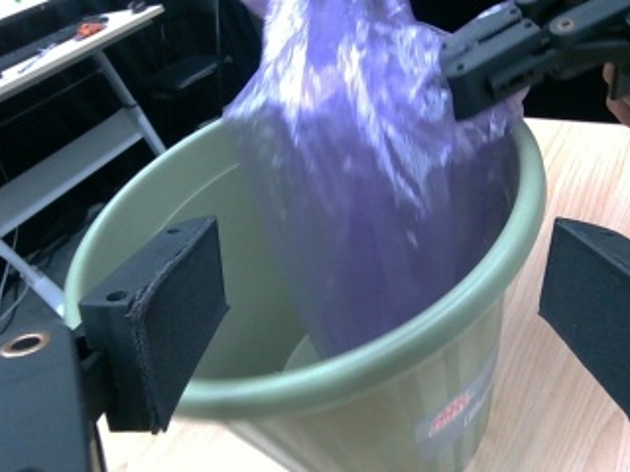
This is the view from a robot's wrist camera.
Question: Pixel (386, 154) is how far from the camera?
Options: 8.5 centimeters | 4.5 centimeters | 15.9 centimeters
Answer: 15.9 centimeters

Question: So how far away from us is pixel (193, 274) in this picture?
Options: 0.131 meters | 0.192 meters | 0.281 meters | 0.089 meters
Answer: 0.089 meters

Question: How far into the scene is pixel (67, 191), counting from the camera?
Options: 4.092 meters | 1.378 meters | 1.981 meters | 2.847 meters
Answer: 1.981 meters

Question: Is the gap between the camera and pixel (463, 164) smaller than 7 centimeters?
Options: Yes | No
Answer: No

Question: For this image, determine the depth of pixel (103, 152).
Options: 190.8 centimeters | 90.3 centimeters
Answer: 190.8 centimeters

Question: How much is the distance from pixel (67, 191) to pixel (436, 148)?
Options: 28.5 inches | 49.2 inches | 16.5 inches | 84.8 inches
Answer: 84.8 inches

